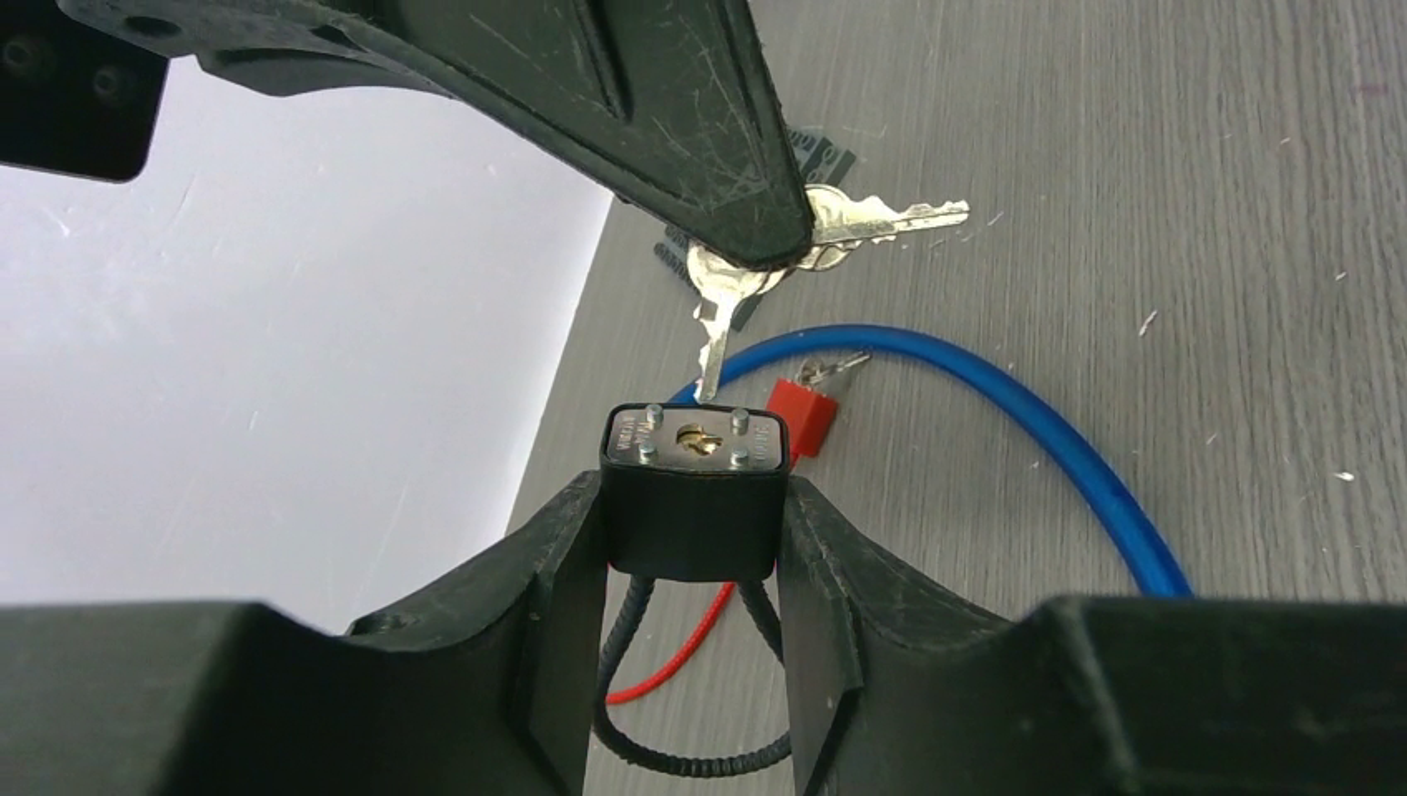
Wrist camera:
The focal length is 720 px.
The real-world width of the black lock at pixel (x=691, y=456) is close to 3.2 cm.
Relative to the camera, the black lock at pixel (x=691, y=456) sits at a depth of 12.5 cm.
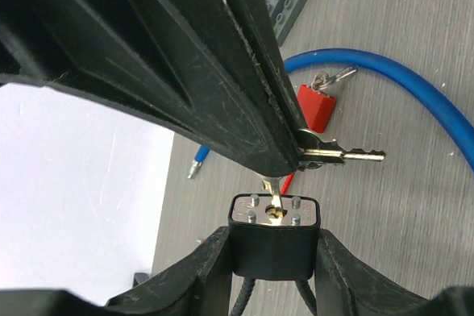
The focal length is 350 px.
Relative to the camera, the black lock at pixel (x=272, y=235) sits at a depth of 12.4 cm.
